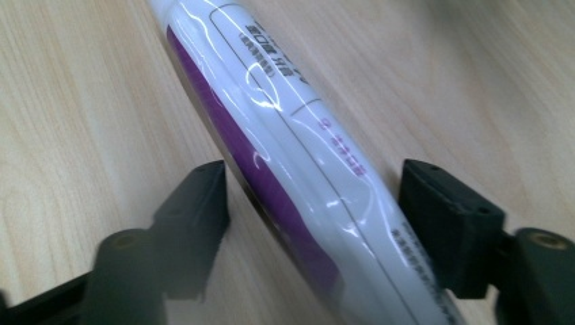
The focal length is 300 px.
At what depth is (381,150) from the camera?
113 mm

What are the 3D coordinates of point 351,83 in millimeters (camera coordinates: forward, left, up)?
(120, -26, 32)

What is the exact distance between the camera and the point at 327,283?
77 millimetres

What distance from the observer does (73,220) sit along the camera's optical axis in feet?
0.354

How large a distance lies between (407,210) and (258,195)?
46 millimetres

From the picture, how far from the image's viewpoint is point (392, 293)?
68mm

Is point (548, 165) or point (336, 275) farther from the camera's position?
point (548, 165)

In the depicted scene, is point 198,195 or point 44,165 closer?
point 198,195

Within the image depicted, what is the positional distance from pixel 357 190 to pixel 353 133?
0.046 m

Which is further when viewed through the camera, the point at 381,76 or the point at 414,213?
the point at 381,76

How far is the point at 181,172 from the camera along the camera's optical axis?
112mm

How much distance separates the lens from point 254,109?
8.0cm

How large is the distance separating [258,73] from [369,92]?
5.6cm

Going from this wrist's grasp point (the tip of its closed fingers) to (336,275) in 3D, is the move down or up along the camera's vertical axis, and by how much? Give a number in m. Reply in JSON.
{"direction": "down", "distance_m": 0.022}

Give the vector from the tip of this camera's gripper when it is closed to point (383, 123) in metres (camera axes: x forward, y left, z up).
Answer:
(0.003, -0.029, 0.022)

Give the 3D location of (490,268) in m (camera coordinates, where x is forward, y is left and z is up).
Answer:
(0.066, -0.046, -0.024)

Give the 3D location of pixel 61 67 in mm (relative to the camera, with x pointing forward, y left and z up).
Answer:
(125, 96, 41)

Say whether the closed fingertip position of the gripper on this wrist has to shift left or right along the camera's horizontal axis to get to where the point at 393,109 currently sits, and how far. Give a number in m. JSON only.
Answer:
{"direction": "right", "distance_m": 0.034}

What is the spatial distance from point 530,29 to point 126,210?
18.0 cm

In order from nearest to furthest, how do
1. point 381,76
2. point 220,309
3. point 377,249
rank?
point 377,249 → point 220,309 → point 381,76

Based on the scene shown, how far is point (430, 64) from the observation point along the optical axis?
12.2 cm

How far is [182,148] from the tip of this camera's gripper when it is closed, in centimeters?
5.1

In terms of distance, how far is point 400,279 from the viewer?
6.8 centimetres

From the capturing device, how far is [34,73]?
12.4 centimetres

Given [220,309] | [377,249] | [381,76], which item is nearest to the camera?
[377,249]

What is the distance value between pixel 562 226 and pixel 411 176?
6.9 centimetres
